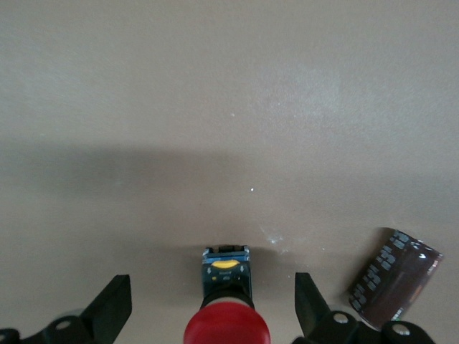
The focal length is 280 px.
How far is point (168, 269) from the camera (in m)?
0.192
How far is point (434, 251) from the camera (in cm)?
17.1
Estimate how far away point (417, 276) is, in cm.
17.3
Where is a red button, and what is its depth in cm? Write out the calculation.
Pixel: (227, 326)
Edges: (189, 320), (264, 320)
Apparent size = 264 - 189 = 75 px
True size ≈ 3.2 cm
Distance = focal length × true size / apparent size = 280 × 3.2 / 75 = 11.9 cm
